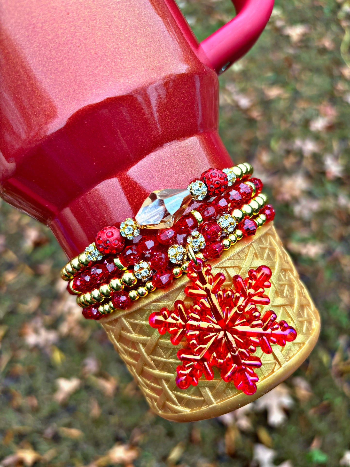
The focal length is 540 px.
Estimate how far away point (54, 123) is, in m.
0.195
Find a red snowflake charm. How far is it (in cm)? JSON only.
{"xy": [223, 327], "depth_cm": 21.2}
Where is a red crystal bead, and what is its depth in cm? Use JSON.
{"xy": [109, 240], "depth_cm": 20.5}
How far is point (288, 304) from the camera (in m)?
0.226
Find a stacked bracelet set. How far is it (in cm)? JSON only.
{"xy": [170, 239], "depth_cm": 20.8}
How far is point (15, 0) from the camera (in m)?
0.192
